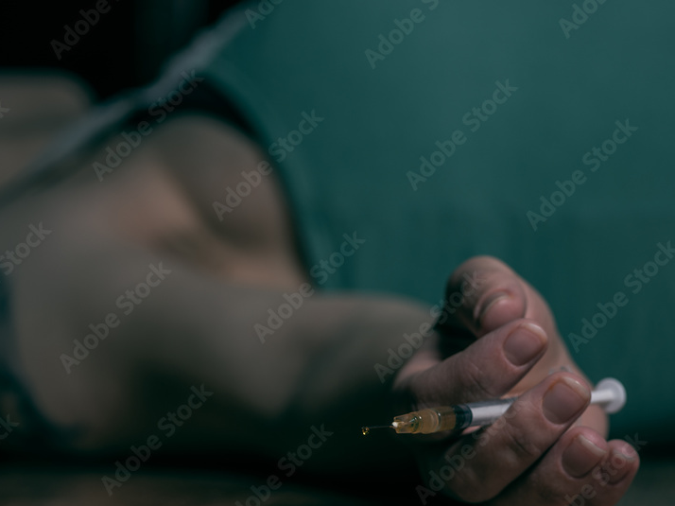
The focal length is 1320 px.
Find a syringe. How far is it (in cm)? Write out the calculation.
Position in the image: (490, 411)
Opposite edges: (363, 430), (624, 392)
Size in pixels = sqrt((624 - 363)^2 + (430 - 392)^2) = 264 px
Actual size: about 10.5 cm
Depth = focal length * actual size / size in pixels = 1320 * 10.5 / 264 = 52.5 cm
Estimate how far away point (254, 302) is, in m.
0.744
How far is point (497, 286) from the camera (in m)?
0.555
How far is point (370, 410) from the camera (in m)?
0.633
